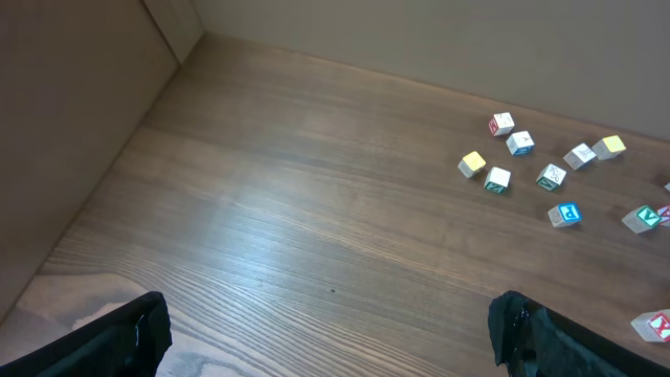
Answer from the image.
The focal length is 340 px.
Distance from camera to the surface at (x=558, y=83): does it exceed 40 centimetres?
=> yes
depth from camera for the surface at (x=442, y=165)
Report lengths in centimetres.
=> 62.5
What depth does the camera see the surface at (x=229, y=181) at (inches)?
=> 24.9
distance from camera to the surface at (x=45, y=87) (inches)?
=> 19.7
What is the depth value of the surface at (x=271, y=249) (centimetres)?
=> 57.2
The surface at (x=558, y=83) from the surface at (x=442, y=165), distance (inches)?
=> 10.0
